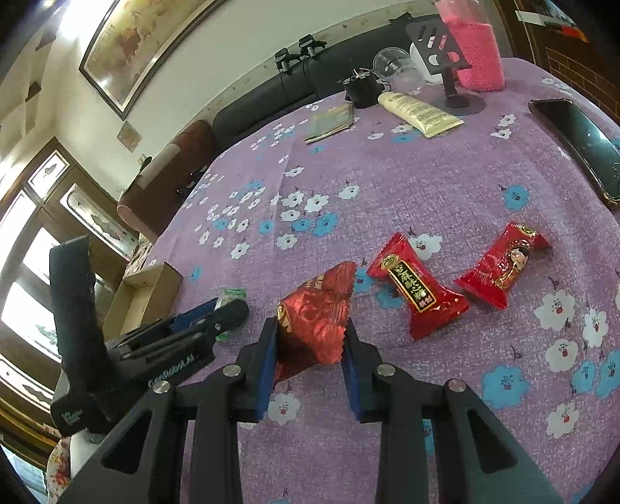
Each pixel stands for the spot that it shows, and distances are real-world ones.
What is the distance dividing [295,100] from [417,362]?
1424 mm

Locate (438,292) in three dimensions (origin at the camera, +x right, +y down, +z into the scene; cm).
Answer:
(6.6, 1.5, 10.9)

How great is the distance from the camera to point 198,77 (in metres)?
1.232

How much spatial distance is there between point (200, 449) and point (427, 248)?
15.8 centimetres

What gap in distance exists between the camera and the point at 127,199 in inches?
40.13

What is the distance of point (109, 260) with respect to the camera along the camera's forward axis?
2255 millimetres

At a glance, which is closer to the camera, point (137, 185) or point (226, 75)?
point (137, 185)

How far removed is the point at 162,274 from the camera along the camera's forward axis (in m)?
0.278

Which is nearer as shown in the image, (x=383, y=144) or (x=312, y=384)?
(x=312, y=384)

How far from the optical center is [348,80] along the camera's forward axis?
31.5 cm

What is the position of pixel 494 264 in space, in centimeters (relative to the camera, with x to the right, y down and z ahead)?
(9.8, 0.1, 9.8)

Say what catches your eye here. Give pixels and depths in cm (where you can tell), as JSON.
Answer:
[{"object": "dark red foil snack", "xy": [316, 314], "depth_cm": 10.4}, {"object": "clear cup", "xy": [399, 68]}]

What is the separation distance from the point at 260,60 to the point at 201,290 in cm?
162.9

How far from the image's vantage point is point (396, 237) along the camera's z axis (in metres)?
0.150

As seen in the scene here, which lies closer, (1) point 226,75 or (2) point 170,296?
(2) point 170,296

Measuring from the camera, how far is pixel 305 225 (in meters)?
0.223

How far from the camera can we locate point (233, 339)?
0.190m

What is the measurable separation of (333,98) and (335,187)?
1.114 feet
